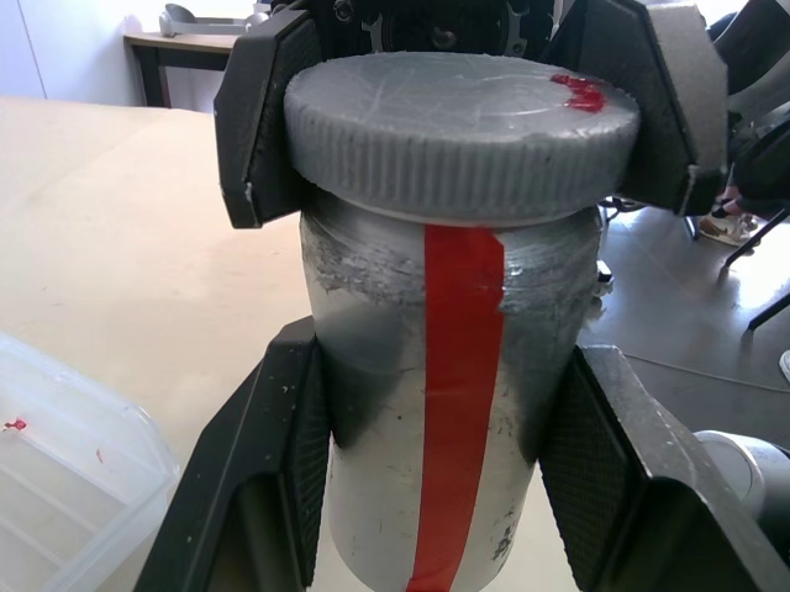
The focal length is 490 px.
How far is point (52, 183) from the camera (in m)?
0.40
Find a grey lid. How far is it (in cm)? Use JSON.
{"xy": [533, 167], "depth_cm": 5.3}
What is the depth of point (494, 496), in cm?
8.1
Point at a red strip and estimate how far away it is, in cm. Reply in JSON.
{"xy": [464, 258], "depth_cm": 5.8}
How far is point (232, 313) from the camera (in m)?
0.28
